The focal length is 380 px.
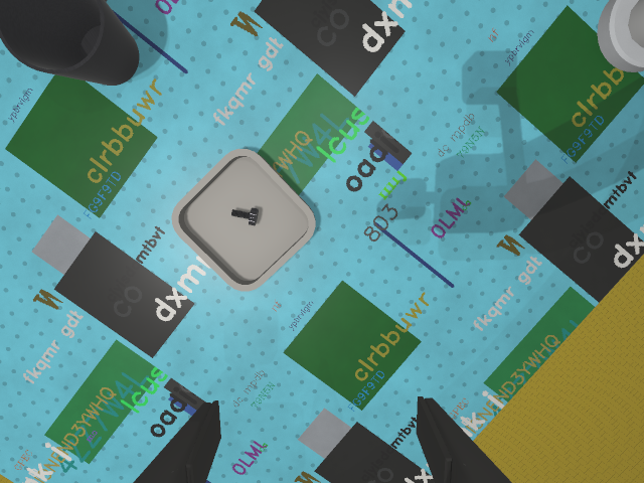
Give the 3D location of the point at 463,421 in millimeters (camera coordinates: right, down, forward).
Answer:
(176, 224, 476)

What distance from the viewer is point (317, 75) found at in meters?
0.414

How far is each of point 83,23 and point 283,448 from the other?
20.62 inches

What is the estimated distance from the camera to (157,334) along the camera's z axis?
0.452 m

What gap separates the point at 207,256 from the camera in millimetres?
418

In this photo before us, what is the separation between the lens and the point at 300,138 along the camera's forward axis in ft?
1.387

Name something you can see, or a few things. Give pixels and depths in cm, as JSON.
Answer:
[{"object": "cup", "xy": [69, 39], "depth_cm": 38.6}, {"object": "tray", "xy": [233, 235], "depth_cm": 43.4}, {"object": "bolt", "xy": [247, 215], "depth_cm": 41.8}]

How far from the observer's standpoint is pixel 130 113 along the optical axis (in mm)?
415

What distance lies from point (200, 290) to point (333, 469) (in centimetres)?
28.1

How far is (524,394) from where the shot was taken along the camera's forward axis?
3.922ft

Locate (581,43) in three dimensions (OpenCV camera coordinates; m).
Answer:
(0.281, -0.214, 0.414)

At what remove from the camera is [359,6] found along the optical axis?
404 mm

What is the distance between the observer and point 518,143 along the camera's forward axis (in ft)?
1.405

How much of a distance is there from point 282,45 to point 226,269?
250mm

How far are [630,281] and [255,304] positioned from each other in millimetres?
1225

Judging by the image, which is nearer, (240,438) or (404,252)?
(404,252)
